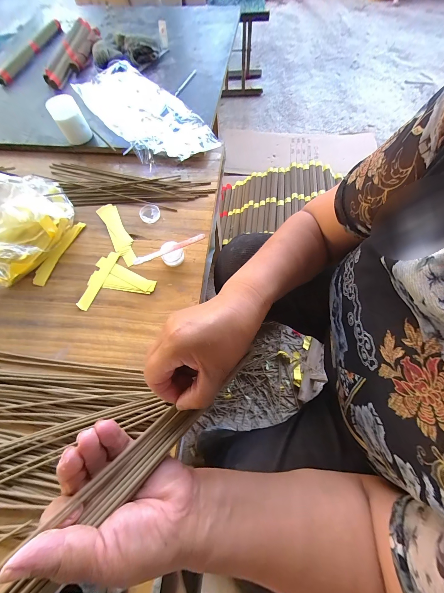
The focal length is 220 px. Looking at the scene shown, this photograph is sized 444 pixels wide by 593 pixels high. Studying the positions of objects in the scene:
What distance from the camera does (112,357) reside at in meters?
0.327

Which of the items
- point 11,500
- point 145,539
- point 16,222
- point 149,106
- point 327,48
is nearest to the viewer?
point 145,539

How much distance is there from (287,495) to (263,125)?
1.434 meters

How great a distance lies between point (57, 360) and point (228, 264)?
0.971ft

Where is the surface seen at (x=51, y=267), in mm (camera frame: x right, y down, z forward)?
(-294, -49, 383)

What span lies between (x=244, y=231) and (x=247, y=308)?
670 mm

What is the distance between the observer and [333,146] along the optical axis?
1.044 meters

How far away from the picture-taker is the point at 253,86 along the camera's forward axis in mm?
1254

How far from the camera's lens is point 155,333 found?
13.34 inches

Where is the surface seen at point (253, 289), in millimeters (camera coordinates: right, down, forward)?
(29, -7, 205)

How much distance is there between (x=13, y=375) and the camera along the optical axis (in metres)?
0.317

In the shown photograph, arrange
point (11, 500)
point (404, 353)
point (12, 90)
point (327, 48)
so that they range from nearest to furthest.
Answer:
point (404, 353), point (11, 500), point (12, 90), point (327, 48)

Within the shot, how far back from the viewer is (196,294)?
1.189ft

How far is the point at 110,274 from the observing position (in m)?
0.382

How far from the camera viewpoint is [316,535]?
0.585 feet

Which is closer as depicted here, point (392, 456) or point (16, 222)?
point (392, 456)

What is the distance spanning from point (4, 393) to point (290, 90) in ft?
5.693

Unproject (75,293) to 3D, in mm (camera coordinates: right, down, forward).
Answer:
(-245, -6, 371)

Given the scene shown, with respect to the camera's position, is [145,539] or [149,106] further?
[149,106]

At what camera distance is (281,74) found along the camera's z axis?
1.296 metres

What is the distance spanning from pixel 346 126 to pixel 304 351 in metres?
1.150

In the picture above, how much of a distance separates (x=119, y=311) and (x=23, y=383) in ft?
0.514

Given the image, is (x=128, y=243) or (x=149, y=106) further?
(x=149, y=106)
